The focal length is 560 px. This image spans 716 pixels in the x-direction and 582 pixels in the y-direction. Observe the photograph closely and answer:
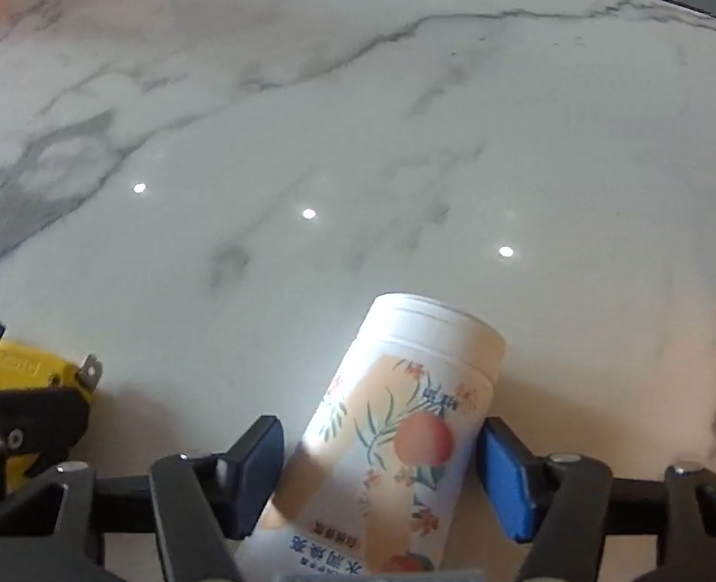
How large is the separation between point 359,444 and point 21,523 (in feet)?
0.227

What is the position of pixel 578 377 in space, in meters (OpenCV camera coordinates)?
(0.073, 0.029, 0.175)

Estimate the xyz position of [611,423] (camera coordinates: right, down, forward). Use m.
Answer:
(0.082, 0.043, 0.166)

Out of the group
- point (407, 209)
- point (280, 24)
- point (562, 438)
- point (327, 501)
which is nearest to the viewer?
point (327, 501)

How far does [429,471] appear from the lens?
0.368 ft

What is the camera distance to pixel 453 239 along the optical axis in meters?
0.206

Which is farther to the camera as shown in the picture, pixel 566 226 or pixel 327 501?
pixel 566 226

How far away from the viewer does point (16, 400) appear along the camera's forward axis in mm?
131

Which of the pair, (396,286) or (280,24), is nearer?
(396,286)

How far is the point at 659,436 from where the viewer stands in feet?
0.532

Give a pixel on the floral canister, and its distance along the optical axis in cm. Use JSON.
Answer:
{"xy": [392, 431], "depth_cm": 11.4}

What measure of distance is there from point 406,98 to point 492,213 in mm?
76

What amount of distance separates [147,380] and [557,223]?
16.3cm

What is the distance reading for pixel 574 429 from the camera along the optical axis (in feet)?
0.545

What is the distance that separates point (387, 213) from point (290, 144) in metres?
0.057

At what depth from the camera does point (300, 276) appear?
19.9 cm

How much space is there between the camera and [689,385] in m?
0.171

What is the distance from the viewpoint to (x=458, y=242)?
20.5 centimetres
